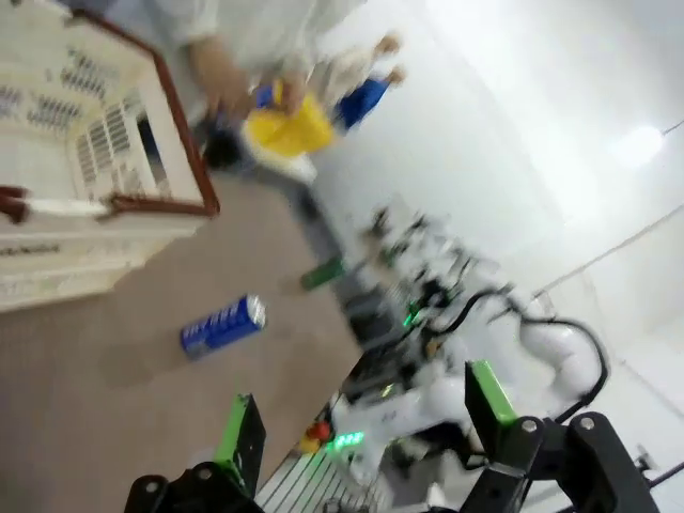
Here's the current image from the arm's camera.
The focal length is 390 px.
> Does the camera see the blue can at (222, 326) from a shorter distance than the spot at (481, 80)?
yep
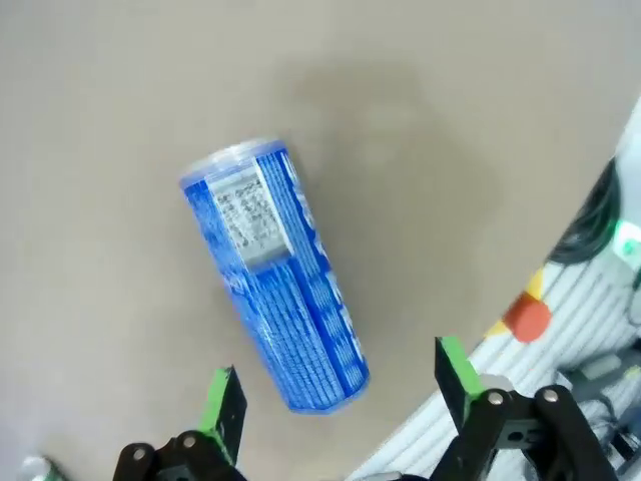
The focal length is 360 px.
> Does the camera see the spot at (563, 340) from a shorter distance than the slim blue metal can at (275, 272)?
nope
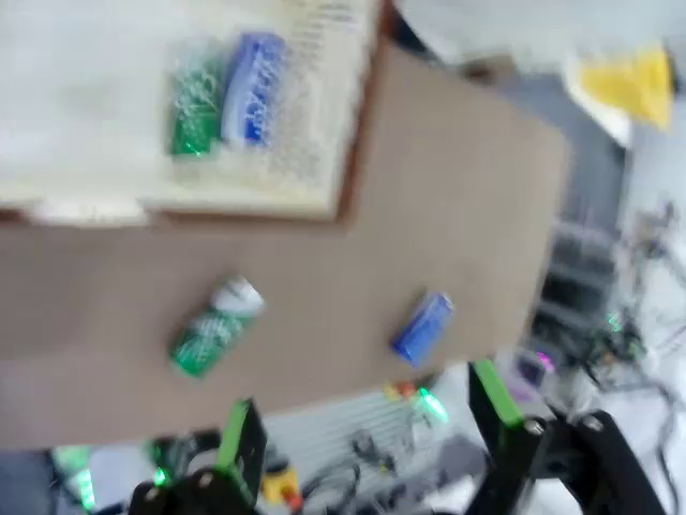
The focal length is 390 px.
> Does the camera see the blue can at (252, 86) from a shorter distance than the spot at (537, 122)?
yep
